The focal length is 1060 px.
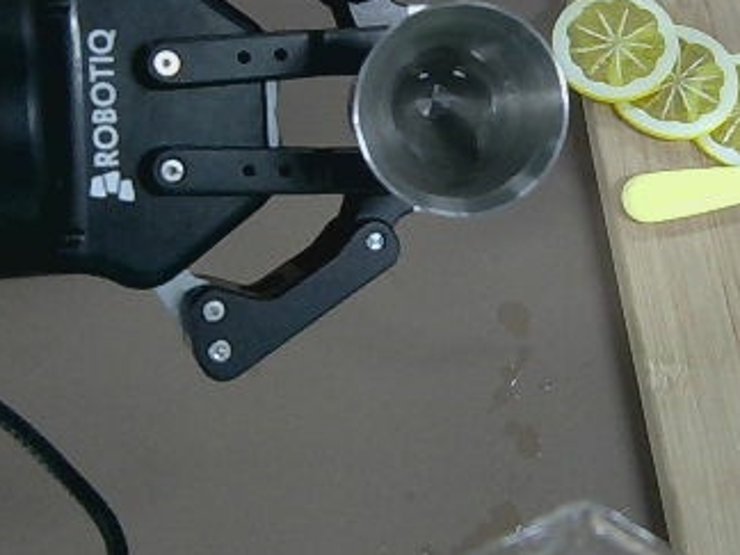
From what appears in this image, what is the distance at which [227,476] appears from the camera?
0.45 meters

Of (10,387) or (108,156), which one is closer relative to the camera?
(108,156)

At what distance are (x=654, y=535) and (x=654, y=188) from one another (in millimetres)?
143

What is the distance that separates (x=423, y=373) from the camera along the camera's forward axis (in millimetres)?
457

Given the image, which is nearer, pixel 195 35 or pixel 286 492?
pixel 195 35

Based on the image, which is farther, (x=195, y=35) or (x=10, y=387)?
(x=10, y=387)

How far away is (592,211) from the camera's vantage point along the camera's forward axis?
0.47 meters

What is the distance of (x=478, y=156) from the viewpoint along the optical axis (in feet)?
0.87

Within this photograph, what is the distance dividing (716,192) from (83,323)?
0.28 meters

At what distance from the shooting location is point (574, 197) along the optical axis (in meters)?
0.47

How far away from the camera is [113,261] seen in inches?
10.37

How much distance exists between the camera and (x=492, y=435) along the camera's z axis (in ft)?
1.47

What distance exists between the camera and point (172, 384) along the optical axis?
0.46m

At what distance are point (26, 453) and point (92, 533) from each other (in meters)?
0.04

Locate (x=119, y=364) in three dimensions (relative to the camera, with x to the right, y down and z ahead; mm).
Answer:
(-105, 36, 464)

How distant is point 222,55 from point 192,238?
0.05 metres

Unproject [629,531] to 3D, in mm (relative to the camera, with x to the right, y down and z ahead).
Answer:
(103, 100, 423)

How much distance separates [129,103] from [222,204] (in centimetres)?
3.4

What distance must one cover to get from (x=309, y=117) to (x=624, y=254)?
15.8 cm

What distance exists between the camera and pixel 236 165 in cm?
26.4

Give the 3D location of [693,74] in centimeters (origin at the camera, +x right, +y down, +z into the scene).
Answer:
(14.6, -9.1, 46.0)
